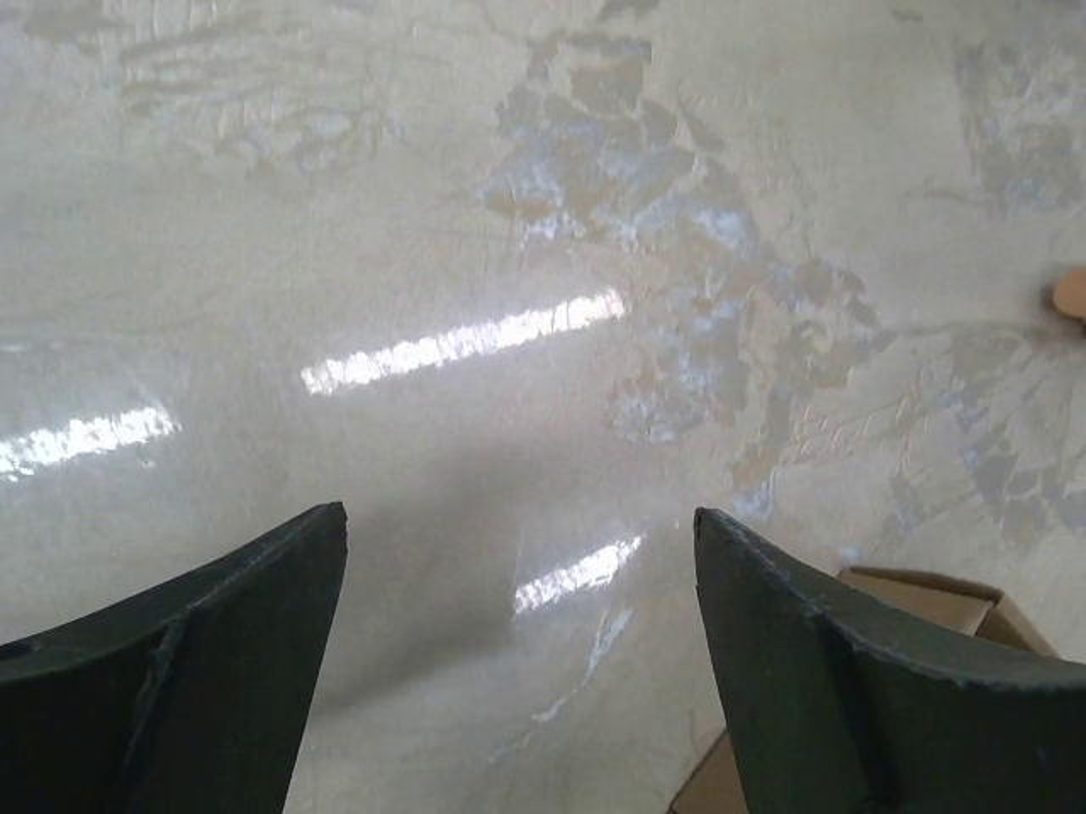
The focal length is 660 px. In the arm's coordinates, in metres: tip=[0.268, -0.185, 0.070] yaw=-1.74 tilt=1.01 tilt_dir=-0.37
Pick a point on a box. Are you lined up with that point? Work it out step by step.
Box: at (962, 606)
Going straight down, the gripper lands at: (466, 516)
Error right in the image ≈ 0.141 m
Error up in the image ≈ -0.027 m
Image right, in the arm's axes = (cos(yaw), sin(yaw)) = (cos(-1.74), sin(-1.74)) = (-0.168, -0.986)
Image up, in the arm's axes = (-sin(yaw), cos(yaw)) = (0.986, -0.168)
Move = error right × image right + error up × image up = 0.141 × (-0.168, -0.986) + (-0.027) × (0.986, -0.168) = (-0.050, -0.134) m
Goal = tip + move = (0.268, -0.185) + (-0.050, -0.134) = (0.218, -0.319) m
Length of the move = √((-0.050)² + (-0.134)²) = 0.143 m
Lined up (within 0.02 m)? 0.143 ≥ 0.02, so no
